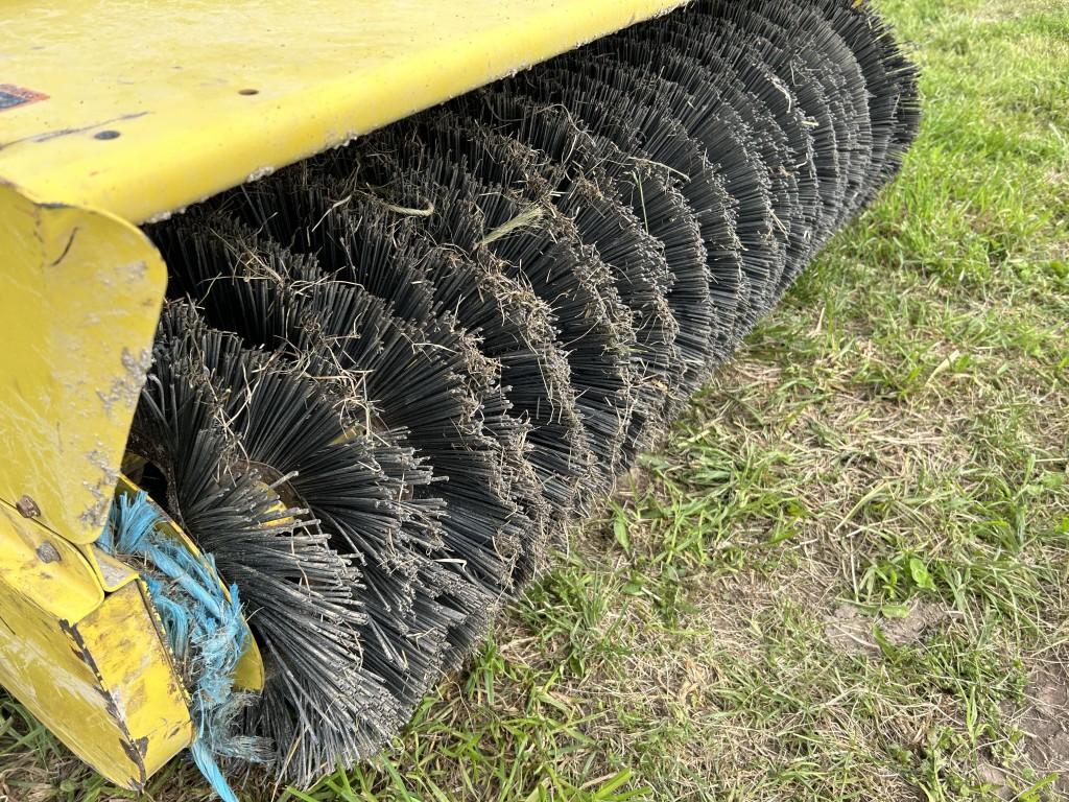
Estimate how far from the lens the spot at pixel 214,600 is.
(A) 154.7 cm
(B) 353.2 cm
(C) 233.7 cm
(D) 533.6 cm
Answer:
(A)
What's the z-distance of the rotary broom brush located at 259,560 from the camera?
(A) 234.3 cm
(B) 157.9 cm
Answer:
(B)
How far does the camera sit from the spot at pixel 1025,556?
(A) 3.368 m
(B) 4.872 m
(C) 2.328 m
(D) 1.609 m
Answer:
(C)
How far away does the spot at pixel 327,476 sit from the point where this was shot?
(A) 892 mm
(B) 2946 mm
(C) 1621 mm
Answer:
(C)
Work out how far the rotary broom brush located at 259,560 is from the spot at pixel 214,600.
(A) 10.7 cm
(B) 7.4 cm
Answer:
(B)
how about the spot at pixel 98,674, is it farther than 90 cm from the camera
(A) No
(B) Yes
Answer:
(B)
